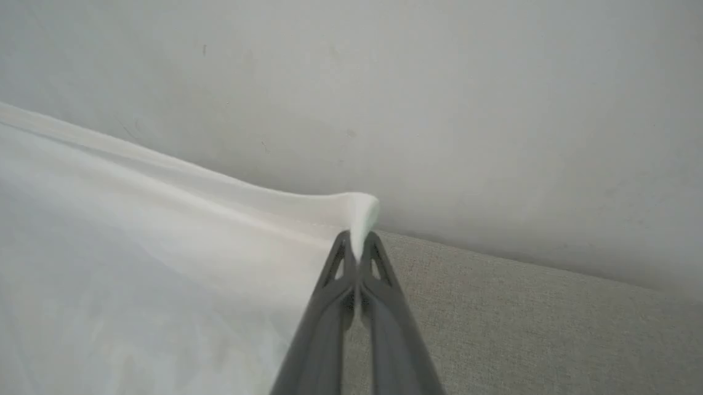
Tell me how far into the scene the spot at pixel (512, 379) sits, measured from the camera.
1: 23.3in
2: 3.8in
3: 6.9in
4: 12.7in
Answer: 3: 6.9in
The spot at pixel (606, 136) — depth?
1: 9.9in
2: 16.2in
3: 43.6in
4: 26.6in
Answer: 1: 9.9in
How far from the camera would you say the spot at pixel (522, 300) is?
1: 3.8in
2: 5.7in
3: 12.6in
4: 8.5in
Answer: 4: 8.5in
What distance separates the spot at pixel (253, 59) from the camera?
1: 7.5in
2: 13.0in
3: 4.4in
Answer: 2: 13.0in
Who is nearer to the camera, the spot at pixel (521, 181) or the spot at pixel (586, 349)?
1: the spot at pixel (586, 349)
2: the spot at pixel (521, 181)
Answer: 1: the spot at pixel (586, 349)
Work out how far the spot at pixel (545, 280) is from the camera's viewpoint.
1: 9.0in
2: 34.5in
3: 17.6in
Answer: 1: 9.0in
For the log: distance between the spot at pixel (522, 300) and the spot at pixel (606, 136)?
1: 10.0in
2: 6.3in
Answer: 2: 6.3in
